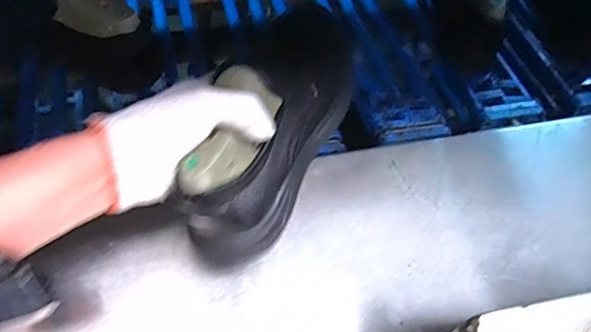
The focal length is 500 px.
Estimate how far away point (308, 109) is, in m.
0.369
